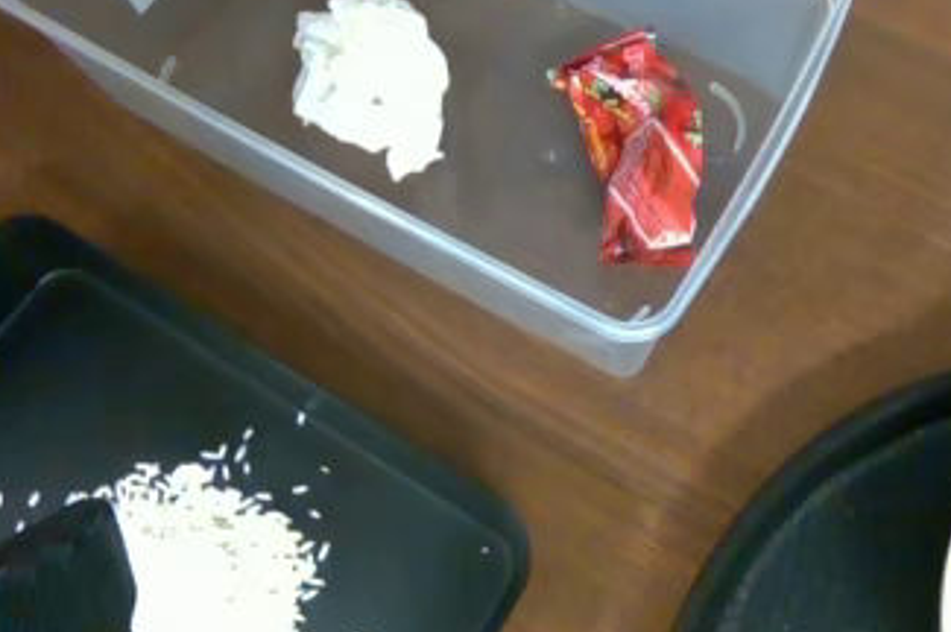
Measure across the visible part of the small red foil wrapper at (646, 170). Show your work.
Physical span ≈ 10.7 cm
Opposite edges: (611, 46), (674, 265)
Apparent span = √((674 - 611)² + (265 - 46)²) = 228 px
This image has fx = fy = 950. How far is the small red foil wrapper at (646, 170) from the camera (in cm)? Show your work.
Depth = focal length · physical span / apparent span = 950 · 10.7 / 228 = 44.6 cm
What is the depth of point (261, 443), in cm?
39.0
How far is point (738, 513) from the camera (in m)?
0.383
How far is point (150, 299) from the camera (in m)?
0.405
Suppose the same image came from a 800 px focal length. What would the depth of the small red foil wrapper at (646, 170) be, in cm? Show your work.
Depth = focal length · physical span / apparent span = 800 · 10.7 / 228 = 37.5 cm
